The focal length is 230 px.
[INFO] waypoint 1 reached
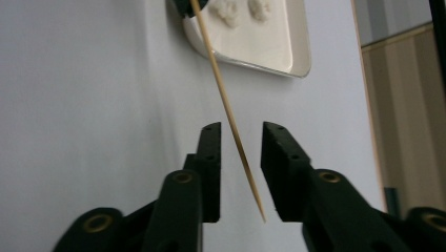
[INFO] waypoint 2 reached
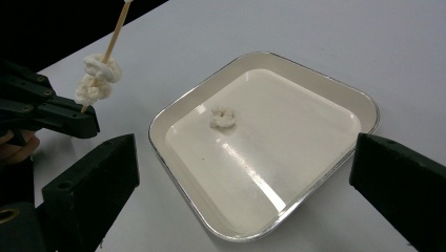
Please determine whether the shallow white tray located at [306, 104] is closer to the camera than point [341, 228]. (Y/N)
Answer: N
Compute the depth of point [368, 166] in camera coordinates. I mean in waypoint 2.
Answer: Point [368, 166] is at a depth of 8.4 centimetres.
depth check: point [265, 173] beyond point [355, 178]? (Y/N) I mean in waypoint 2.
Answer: Y
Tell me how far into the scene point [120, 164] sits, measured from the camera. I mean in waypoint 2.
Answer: Judging by eye, point [120, 164] is 7.8 centimetres from the camera.
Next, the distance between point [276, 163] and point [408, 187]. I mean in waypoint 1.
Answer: Between point [276, 163] and point [408, 187], the distance is 164.3 centimetres.
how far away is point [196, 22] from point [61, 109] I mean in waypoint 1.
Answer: The distance separating point [61, 109] and point [196, 22] is roughly 9.6 centimetres.
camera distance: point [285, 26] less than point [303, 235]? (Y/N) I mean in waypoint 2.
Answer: N
